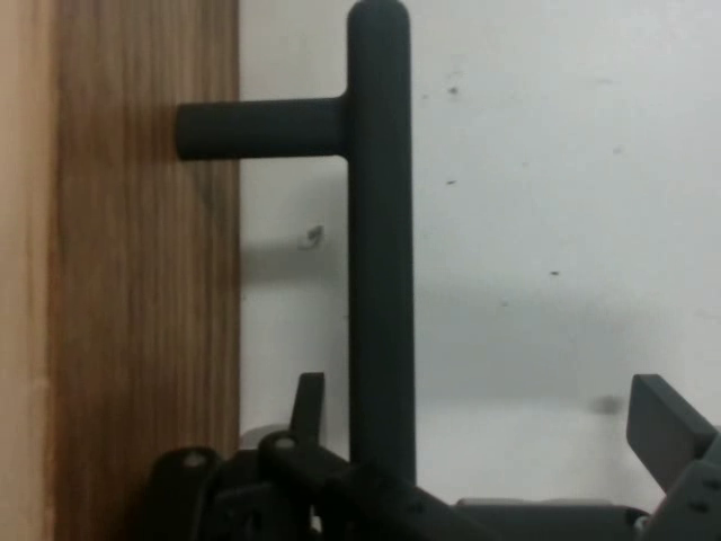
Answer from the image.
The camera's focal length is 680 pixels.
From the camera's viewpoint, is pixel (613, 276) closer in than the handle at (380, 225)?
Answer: No.
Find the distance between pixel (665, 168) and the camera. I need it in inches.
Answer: About 8.7 in.
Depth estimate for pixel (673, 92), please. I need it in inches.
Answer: About 8.8 in.
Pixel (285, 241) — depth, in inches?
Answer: About 9.3 in.
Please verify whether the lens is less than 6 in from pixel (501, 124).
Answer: No.
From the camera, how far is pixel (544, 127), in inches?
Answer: About 9.0 in.
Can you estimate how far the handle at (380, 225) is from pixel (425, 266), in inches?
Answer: About 3.9 in.
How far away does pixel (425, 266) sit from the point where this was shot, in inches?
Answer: About 9.1 in.
